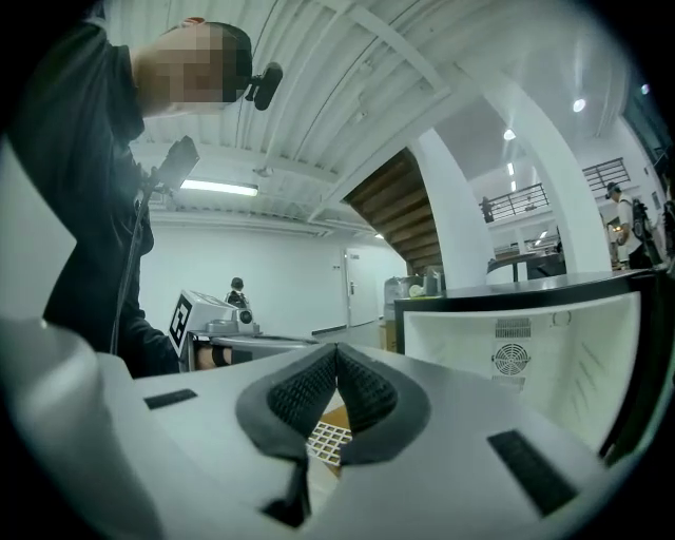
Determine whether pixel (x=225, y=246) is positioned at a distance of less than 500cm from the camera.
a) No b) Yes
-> b)
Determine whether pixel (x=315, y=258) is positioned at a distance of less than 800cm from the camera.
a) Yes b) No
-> a)
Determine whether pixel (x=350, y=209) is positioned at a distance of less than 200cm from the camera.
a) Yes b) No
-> b)
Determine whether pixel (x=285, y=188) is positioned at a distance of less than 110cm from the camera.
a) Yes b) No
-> b)
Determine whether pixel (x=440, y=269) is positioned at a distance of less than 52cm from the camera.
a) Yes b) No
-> b)
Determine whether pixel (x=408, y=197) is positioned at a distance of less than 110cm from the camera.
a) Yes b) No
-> b)
